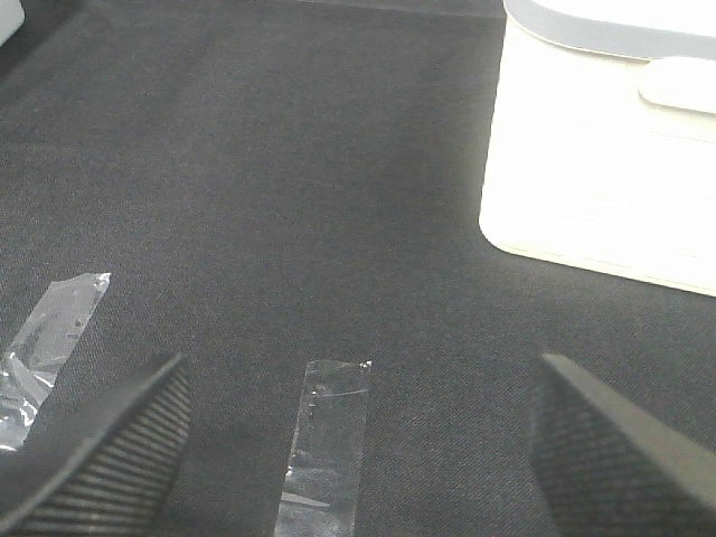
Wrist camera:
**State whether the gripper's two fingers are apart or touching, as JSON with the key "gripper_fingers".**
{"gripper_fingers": "apart"}

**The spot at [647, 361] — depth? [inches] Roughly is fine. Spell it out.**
fifteen inches

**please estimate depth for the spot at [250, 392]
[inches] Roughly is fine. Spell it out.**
fifteen inches

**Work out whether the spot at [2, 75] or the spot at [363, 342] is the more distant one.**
the spot at [2, 75]

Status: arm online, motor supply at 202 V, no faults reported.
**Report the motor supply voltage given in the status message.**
The motor supply is at 202 V.

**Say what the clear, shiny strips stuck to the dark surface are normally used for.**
Clear adhesive tape is normally used for sticking things together or holding them in place.

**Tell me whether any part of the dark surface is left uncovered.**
Yes, much of it is.

